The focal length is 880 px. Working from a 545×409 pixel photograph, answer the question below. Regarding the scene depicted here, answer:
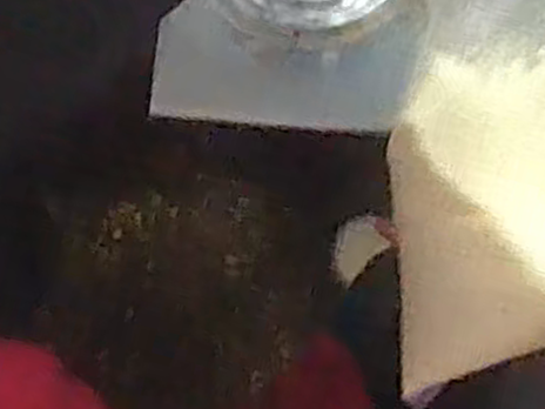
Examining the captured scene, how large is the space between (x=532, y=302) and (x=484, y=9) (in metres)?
0.152

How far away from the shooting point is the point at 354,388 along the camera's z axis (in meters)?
0.564

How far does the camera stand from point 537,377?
57.3 cm

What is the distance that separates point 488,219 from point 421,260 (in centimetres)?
4.7

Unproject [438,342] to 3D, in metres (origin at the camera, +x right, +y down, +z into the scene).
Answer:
(0.085, 0.071, 0.472)

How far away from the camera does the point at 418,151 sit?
43.2 cm

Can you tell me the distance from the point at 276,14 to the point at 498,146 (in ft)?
0.598

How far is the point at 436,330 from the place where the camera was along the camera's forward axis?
1.542 ft

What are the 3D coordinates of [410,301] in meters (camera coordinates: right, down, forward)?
(0.072, 0.050, 0.474)

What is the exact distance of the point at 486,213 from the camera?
0.429 metres

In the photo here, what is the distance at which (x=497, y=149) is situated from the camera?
423 millimetres

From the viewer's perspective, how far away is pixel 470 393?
0.555 metres

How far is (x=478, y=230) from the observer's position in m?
0.433

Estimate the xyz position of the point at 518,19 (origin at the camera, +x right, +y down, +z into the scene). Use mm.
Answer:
(94, -72, 343)

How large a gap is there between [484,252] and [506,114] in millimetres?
67

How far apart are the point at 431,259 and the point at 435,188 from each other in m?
0.040

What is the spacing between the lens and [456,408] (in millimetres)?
555
